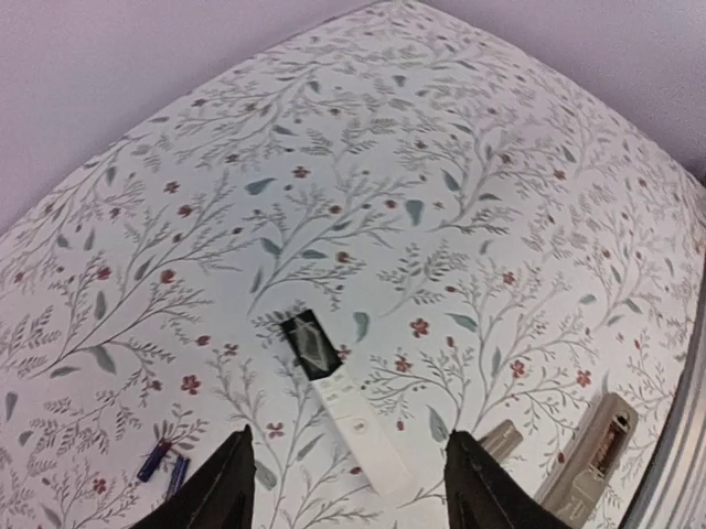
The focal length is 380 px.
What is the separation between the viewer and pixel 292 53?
502 mm

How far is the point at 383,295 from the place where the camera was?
0.325 m

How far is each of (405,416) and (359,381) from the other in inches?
1.82

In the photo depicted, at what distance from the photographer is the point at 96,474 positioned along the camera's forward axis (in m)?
0.232

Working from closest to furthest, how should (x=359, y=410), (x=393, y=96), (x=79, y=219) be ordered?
1. (x=359, y=410)
2. (x=79, y=219)
3. (x=393, y=96)

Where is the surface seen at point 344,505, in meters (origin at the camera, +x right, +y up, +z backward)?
(-0.004, -0.184, -0.241)

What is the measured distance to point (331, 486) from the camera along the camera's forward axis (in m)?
0.248

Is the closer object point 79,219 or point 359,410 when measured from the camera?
point 359,410

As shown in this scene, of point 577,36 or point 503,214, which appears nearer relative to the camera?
point 503,214

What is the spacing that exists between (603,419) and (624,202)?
295 mm

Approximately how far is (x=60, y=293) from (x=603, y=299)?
56.4 centimetres

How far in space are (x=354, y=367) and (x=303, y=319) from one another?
57 millimetres

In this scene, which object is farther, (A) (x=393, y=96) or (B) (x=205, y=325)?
(A) (x=393, y=96)

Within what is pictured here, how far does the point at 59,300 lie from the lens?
0.991 ft

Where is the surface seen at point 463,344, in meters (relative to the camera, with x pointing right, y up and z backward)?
(0.097, -0.073, -0.307)

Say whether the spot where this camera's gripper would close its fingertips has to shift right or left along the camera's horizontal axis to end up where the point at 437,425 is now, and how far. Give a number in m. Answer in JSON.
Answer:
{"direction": "right", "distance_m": 0.069}

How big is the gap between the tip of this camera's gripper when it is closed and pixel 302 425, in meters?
0.196

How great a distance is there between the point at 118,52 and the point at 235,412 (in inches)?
16.51

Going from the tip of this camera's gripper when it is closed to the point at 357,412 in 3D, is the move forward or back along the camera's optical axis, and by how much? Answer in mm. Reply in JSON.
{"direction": "forward", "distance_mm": 160}

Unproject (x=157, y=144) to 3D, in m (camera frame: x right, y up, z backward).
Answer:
(-0.234, 0.139, -0.403)

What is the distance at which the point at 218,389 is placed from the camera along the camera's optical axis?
0.278 metres

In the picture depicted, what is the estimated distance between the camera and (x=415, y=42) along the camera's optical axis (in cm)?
53.7

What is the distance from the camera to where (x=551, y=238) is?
1.197 ft

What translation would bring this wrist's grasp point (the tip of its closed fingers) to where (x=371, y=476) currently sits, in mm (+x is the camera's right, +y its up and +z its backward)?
(14, -99, -139)

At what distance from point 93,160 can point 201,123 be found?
0.151 metres

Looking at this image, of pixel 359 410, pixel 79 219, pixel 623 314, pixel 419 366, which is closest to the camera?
pixel 359 410

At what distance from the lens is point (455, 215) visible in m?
0.371
